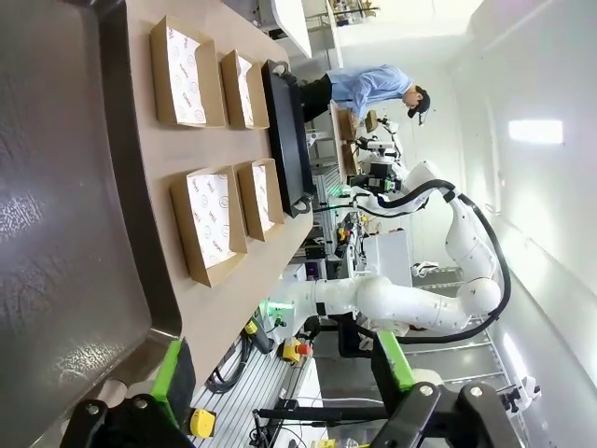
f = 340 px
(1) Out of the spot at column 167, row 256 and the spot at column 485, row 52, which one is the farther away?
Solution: the spot at column 485, row 52
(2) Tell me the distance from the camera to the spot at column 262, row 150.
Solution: 28.1 inches
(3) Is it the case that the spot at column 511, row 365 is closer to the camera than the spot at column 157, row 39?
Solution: no
